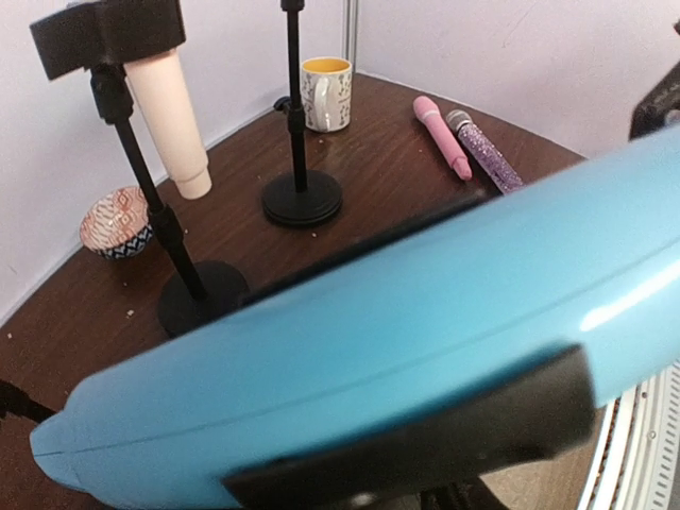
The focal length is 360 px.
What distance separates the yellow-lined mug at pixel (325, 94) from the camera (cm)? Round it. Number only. 52
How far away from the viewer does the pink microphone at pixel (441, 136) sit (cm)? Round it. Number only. 57
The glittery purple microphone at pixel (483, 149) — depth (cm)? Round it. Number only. 55
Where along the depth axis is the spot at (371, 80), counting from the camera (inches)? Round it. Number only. 31
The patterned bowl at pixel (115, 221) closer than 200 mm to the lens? No
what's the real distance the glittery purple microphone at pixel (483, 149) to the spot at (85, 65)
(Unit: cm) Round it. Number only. 55
